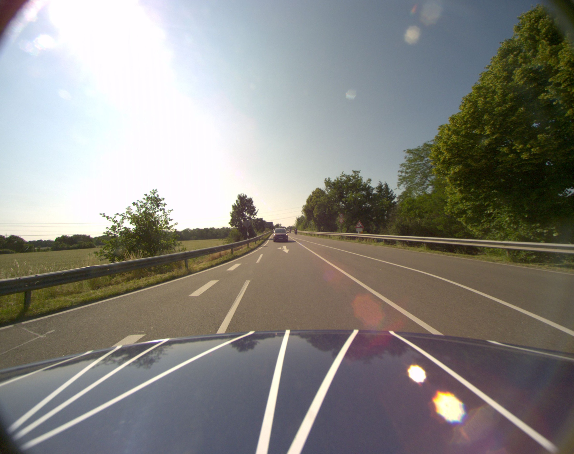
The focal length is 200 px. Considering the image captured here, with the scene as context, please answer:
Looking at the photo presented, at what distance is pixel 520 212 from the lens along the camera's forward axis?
29.5 ft

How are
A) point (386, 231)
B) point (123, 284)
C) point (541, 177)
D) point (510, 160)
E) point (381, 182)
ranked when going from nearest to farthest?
1. point (123, 284)
2. point (510, 160)
3. point (541, 177)
4. point (386, 231)
5. point (381, 182)

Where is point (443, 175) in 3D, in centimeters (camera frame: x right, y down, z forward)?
(801, -280, 1040)

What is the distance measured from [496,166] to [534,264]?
4.74 m

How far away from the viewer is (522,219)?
8658mm

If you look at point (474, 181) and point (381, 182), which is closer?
point (474, 181)

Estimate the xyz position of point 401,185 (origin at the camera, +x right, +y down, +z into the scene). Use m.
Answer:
(21.42, -8.21, 38.21)

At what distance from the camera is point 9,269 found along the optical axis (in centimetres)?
2352

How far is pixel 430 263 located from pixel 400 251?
157 inches

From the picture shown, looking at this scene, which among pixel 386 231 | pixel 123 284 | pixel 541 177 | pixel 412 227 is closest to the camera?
pixel 123 284

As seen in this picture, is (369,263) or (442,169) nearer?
(369,263)

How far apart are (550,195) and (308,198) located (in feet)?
122

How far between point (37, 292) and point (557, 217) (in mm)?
16660

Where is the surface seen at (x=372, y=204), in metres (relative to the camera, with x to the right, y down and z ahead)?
(10.86, -3.12, 25.91)

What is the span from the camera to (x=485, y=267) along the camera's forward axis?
7393mm

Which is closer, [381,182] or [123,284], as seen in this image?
[123,284]

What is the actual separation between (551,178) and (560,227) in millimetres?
2083

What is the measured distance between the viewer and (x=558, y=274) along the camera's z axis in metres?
6.21

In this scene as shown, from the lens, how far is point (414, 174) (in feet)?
112

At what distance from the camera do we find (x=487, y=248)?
847cm

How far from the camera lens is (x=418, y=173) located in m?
33.1

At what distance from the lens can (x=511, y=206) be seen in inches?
366

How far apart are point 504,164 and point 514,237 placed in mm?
3353
